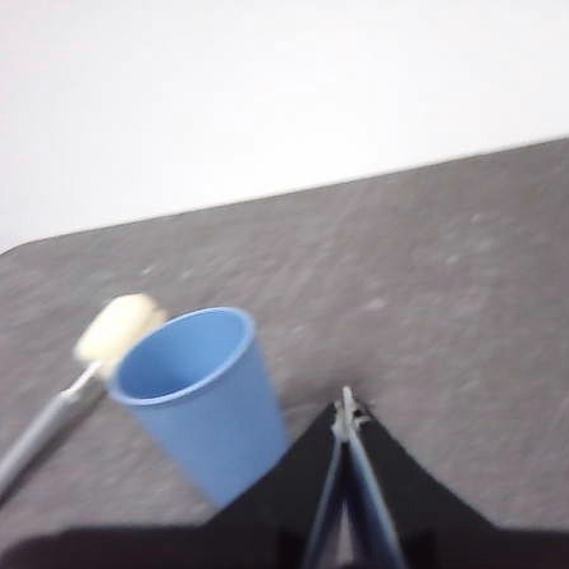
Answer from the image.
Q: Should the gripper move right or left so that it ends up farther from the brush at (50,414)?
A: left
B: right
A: B
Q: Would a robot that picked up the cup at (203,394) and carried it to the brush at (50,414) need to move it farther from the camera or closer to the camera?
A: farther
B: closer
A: A
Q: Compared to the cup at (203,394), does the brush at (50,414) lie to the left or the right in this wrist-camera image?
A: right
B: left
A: B
